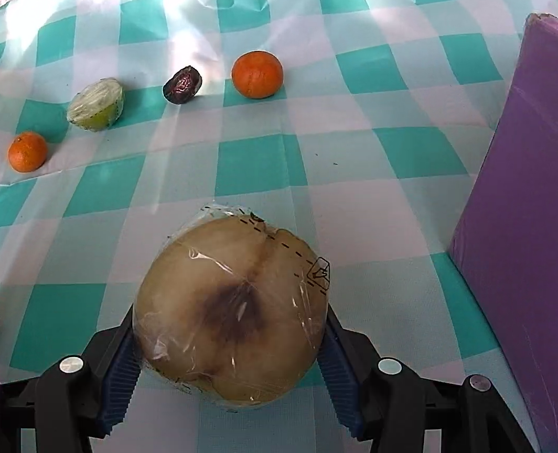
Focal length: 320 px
Operator: Roughly how far is the point at 140,430 from the point at 495,289 in the actual scene? No need to be exact.
Robot: 6 inches.
Operator: Is distance camera to the point at 119,370 smaller than 6.4 inches?
Robot: Yes.
Operator: How far into the scene is the point at 140,430, counting from the camera? No need to be exact.
Robot: 4 inches.
Operator: What's the distance to the point at 495,289 from the camera position? No need to be exact.
Robot: 5 inches.
Operator: Say how far the point at 302,301 is from the point at 119,370. No need to be exact.
Robot: 2 inches.
Operator: I need to know: is the point at 302,301 over 2 inches from the camera?
Robot: Yes.
Operator: what depth is the point at 451,269 at
No need to be exact.
Robot: 6 inches.
